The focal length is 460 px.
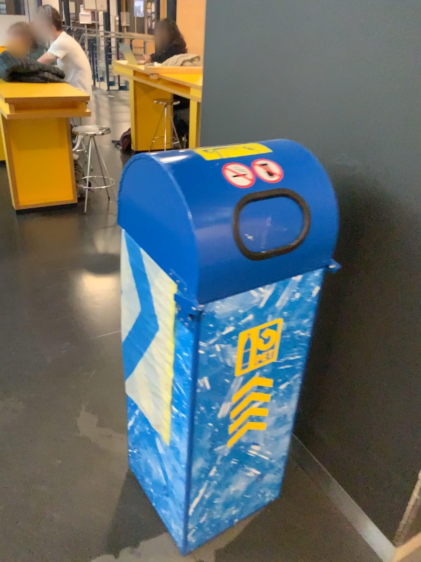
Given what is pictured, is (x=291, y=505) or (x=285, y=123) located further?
(x=291, y=505)

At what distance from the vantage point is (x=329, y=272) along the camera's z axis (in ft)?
3.58

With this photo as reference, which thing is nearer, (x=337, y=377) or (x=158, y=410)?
(x=158, y=410)

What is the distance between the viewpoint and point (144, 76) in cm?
453

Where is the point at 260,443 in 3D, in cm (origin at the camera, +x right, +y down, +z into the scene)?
(14, 46, 126)

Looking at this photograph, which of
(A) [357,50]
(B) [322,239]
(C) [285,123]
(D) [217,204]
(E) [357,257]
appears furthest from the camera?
(C) [285,123]

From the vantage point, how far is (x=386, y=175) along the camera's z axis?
107 centimetres

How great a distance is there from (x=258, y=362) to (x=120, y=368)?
0.76 m

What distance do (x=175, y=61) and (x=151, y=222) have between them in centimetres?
400

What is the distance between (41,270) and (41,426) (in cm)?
125

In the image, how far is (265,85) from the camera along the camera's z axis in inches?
55.2

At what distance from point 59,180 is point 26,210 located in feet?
1.13

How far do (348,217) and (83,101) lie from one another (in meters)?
2.29

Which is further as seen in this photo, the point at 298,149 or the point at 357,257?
the point at 357,257

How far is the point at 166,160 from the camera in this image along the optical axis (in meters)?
0.94

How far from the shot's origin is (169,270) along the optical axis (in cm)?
97

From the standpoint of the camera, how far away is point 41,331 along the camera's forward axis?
2205mm

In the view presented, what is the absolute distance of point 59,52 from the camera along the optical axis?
3699 mm

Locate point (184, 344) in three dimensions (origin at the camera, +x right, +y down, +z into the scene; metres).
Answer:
(-0.05, 0.15, 1.00)

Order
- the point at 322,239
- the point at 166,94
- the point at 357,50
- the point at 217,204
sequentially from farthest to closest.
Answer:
the point at 166,94
the point at 357,50
the point at 322,239
the point at 217,204

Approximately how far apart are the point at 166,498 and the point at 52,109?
2.39m

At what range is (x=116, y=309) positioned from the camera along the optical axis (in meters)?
2.37

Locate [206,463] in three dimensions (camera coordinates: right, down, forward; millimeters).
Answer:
(-9, 471, 1164)
